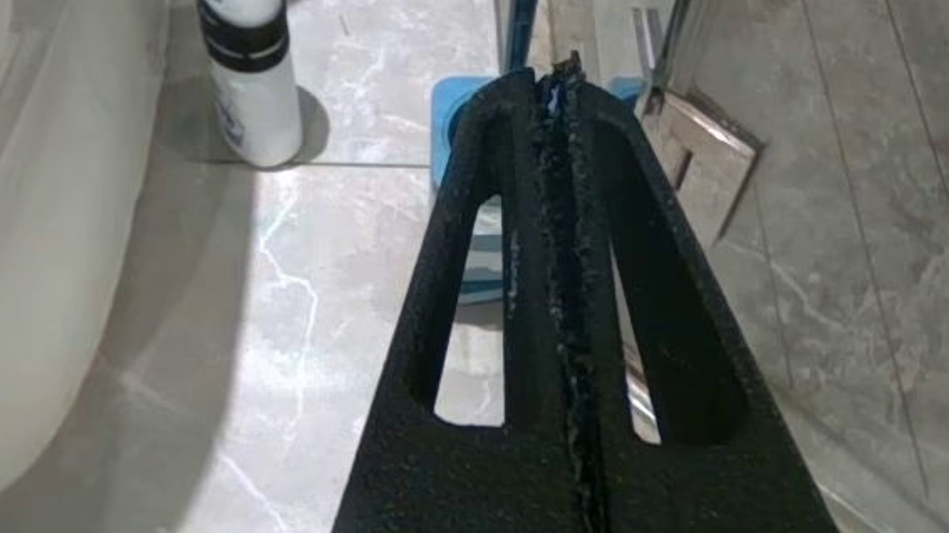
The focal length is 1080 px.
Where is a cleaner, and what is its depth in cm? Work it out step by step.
Pixel: (243, 27)
Edges: (200, 24), (286, 9)
Size in pixels = √((286 - 200)² + (24 - 9)²) = 87 px
Physical size ≈ 6.2 cm
Distance = focal length · physical size / size in pixels = 1080 · 6.2 / 87 = 77.0 cm
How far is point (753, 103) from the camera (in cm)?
50.6
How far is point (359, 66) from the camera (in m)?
0.965
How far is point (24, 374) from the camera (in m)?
0.669
